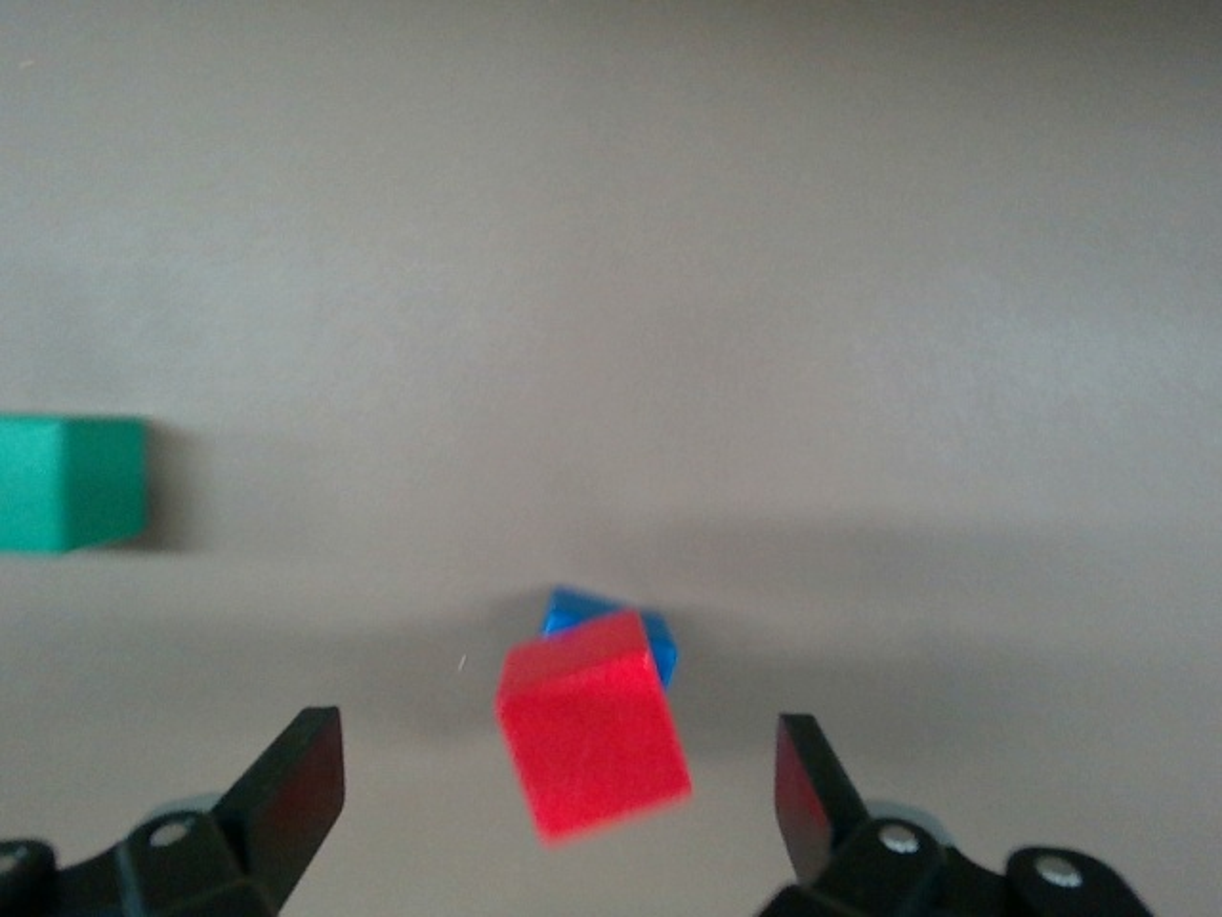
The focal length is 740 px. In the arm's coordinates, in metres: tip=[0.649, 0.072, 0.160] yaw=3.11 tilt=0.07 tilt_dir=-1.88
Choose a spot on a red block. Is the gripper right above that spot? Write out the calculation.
Red block: pixel (592, 723)
Spot straight below the gripper: (580, 585)
Offset right in the picture ≈ 0.005 m
Offset up in the picture ≈ -0.020 m
Picture right, in the arm's axes = (cos(yaw), sin(yaw)) = (cos(3.11), sin(3.11)) = (-1.000, 0.032)
Picture up, in the arm's axes = (-sin(yaw), cos(yaw)) = (-0.032, -1.000)
Move = offset right · picture right + offset up · picture up = 0.005 · (-1.000, 0.032) + (-0.020) · (-0.032, -1.000) = (-0.004, 0.020) m
New position = tip + move = (0.649, 0.072) + (-0.004, 0.020) = (0.645, 0.092) m
Length of the move = √((-0.004)² + 0.020²) = 0.02040 m
Lined up (within 0.02 m)? 0.02040 ≥ 0.02, so no
